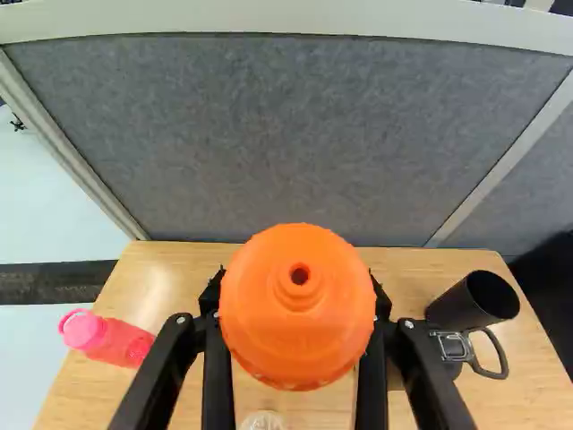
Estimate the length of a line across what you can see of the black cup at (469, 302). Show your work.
Physical size ≈ 9.2 cm
Edges: (462, 278), (478, 327)
Apparent size = sqrt((478 - 462)^2 + (327 - 278)^2) = 52 px
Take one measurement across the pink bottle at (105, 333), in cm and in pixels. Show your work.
Physical size ≈ 6.6 cm
Edges: (98, 360), (110, 318)
Apparent size = sqrt((110 - 98)^2 + (360 - 318)^2) = 44 px
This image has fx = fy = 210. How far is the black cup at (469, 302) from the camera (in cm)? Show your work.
Depth = focal length * physical size / apparent size = 210 * 9.2 / 52 = 37.2 cm
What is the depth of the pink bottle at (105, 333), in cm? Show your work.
Depth = focal length * physical size / apparent size = 210 * 6.6 / 44 = 31.5 cm
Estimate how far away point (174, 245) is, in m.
0.61
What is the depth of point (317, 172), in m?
0.45
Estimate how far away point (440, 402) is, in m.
0.08
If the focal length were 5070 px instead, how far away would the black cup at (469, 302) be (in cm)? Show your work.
Depth = focal length * physical size / apparent size = 5070 * 9.2 / 52 = 897.0 cm
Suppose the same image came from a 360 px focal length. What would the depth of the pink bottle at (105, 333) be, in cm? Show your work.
Depth = focal length * physical size / apparent size = 360 * 6.6 / 44 = 54.0 cm
